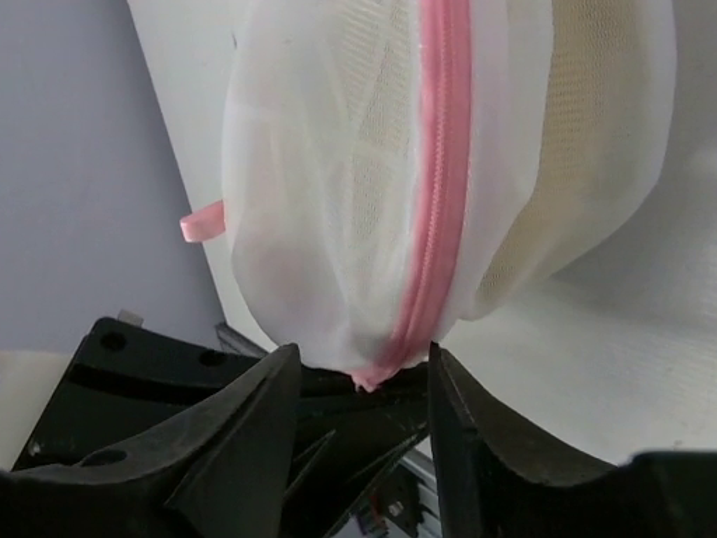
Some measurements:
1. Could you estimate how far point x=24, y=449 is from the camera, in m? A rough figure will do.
Somewhere near 0.16 meters.
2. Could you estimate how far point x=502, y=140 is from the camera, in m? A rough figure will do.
Somewhere near 0.12 meters.
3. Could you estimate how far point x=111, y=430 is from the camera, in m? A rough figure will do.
Somewhere near 0.16 meters.
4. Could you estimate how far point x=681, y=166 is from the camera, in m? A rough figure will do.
Somewhere near 0.19 meters.
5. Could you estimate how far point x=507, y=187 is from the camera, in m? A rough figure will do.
Somewhere near 0.12 meters.
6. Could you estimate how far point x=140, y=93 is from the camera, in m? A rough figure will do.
Somewhere near 0.63 meters.
